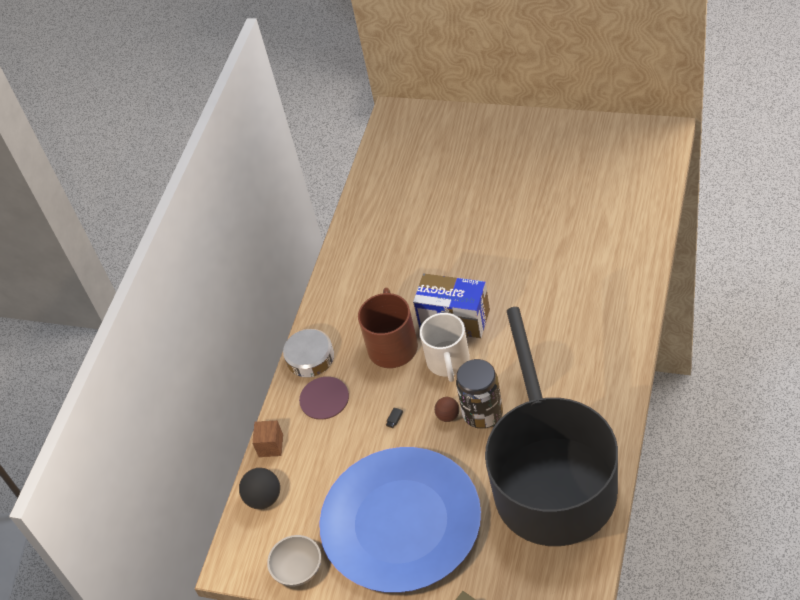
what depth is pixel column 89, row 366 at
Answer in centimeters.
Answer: 213 cm
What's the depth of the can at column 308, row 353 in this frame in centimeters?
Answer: 226 cm
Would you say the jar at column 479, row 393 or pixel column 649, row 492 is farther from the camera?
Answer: Pixel column 649, row 492
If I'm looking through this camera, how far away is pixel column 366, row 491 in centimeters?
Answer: 210 cm
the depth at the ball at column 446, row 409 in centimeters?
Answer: 214 cm
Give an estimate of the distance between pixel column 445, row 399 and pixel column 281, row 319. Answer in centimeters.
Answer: 87 cm
